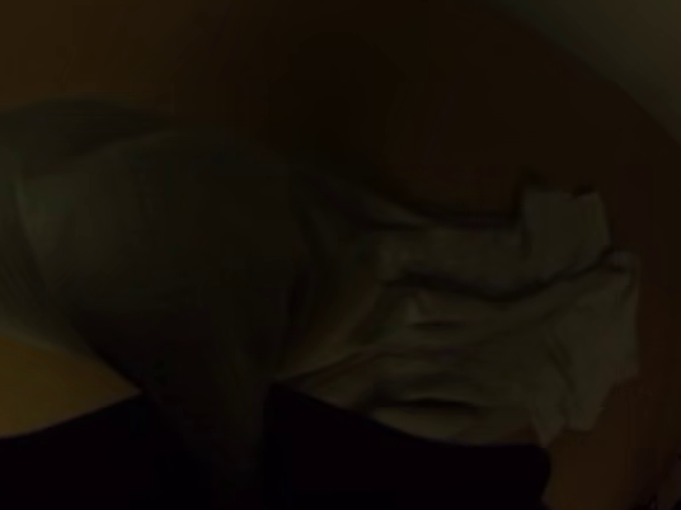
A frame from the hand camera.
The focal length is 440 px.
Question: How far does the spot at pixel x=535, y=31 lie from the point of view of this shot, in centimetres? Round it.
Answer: 47

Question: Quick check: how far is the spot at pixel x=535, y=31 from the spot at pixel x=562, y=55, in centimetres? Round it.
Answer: 5

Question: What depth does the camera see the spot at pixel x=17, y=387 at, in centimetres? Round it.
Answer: 20

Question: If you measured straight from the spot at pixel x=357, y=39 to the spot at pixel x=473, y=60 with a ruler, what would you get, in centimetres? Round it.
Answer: 13

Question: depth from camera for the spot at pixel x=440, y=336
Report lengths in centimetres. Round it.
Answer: 28

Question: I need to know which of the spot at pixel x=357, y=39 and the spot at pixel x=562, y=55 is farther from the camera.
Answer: spot at pixel x=562, y=55

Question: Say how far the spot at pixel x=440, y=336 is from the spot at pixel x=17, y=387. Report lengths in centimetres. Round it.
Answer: 27

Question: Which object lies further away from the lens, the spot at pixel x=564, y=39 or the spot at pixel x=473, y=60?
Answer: spot at pixel x=564, y=39

